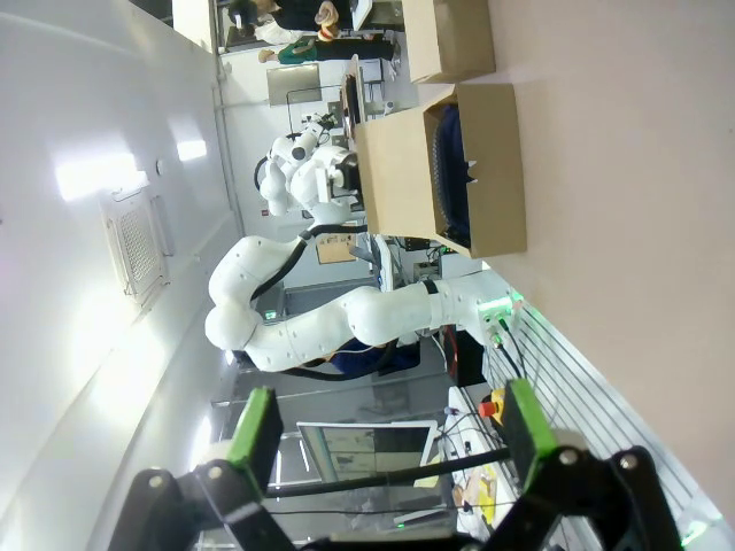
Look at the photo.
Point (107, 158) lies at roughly two hundred twenty-seven centimetres from the camera.
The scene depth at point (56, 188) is one hundred seventy-two centimetres.
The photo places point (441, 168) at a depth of sixty-six centimetres.
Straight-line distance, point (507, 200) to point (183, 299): three hundred thirty-nine centimetres.
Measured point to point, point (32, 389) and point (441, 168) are one hundred ninety centimetres apart.
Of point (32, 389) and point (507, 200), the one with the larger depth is point (32, 389).
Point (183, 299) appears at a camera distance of three hundred forty centimetres.
